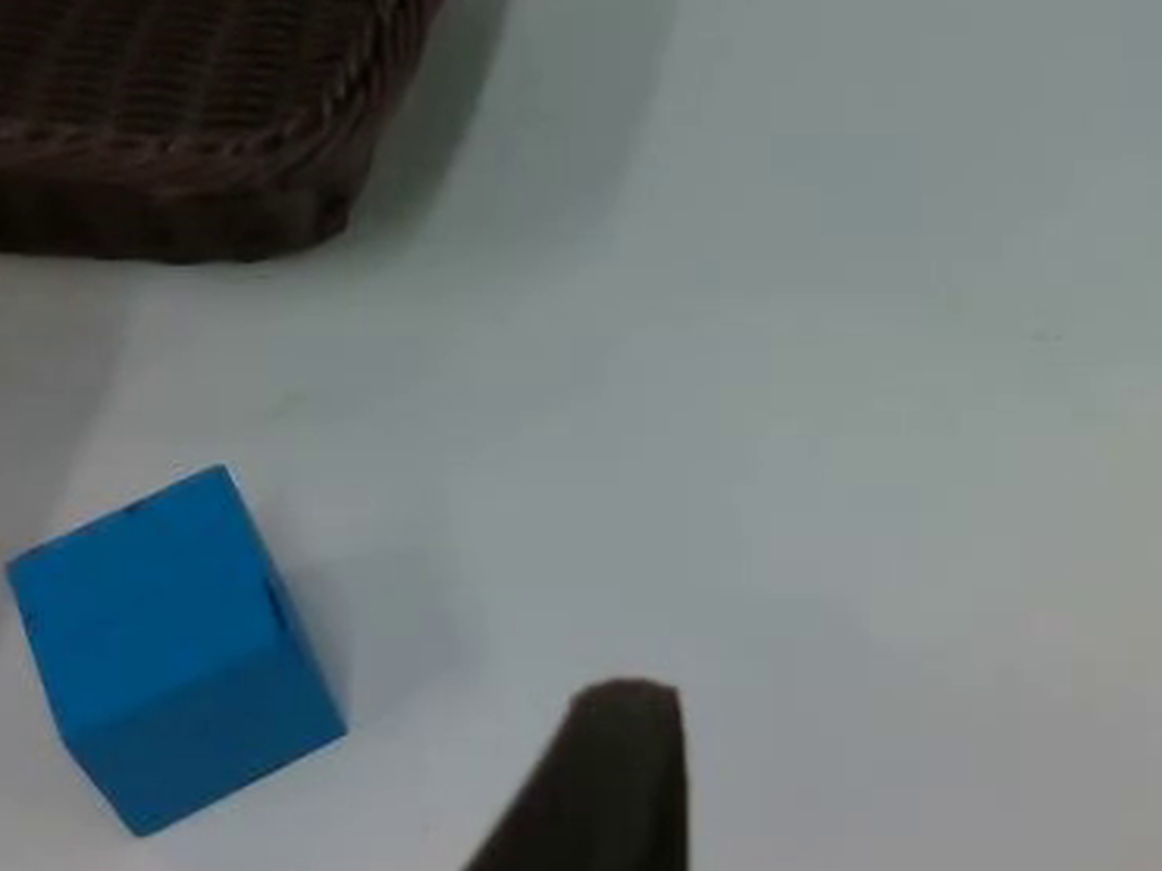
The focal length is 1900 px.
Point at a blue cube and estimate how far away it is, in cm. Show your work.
Location: (173, 646)
Edge pixels: (104, 515), (232, 790)
Size in pixels = √((232 - 104)² + (790 - 515)²) = 303 px
Actual size ≈ 6.6 cm
Depth = focal length × actual size / size in pixels = 1900 × 6.6 / 303 = 41.4 cm
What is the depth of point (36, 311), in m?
0.518
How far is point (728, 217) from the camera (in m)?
0.520
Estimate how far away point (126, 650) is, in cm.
39.2
